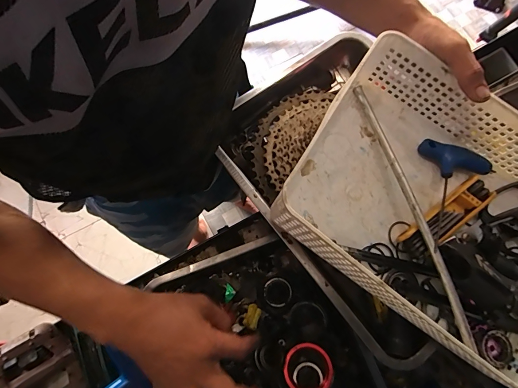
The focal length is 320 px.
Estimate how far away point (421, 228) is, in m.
0.359
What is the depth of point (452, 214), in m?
0.353
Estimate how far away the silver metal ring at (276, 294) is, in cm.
45.0
